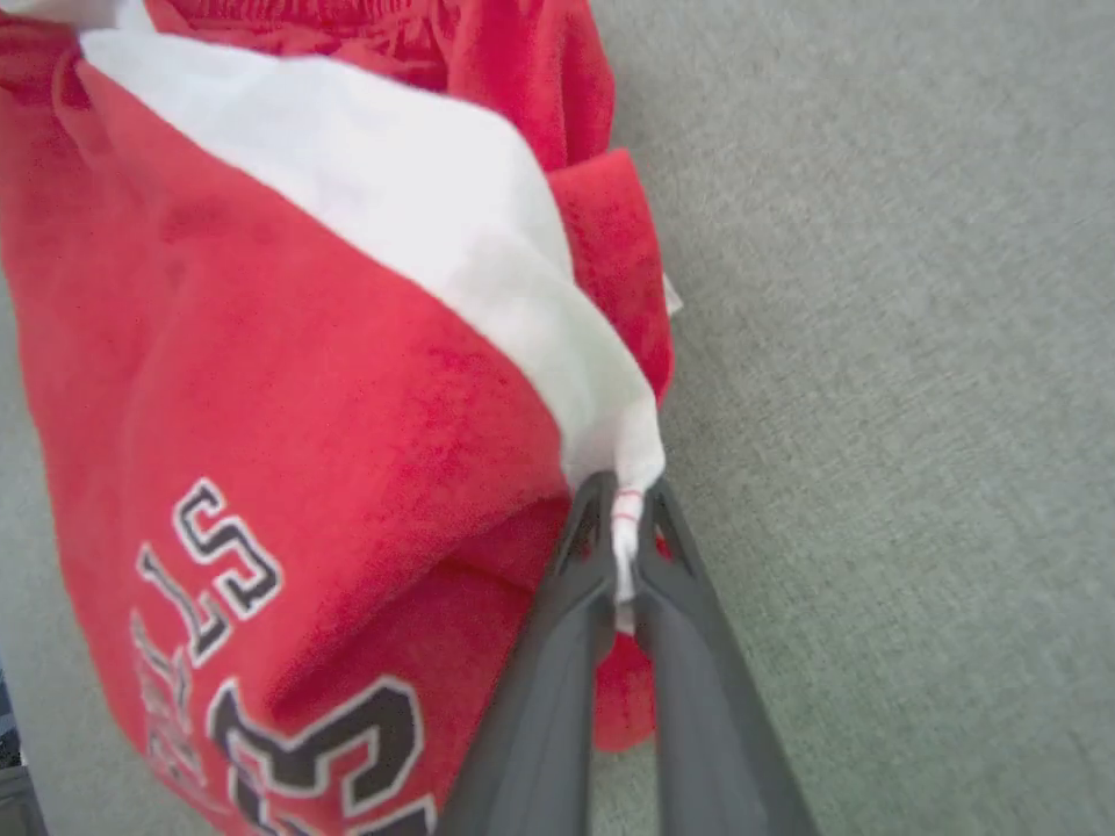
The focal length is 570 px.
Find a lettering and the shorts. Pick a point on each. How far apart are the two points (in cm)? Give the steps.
Lettering: at (292, 766), depth ≈ 7.0 cm
Shorts: at (268, 383), depth ≈ 8.5 cm
Gap in the image plane ≈ 5.0 cm
Depth gap = 8.5 - 7.0 = 1.5 cm
Distance = √(gap in the image plane² + depth gap²) = √(5.0² + 1.5²) = 5.2 cm
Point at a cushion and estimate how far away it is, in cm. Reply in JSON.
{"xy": [988, 350], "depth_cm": 13.5}
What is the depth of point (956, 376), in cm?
13.4
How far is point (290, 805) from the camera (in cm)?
7.1
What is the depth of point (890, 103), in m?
0.153
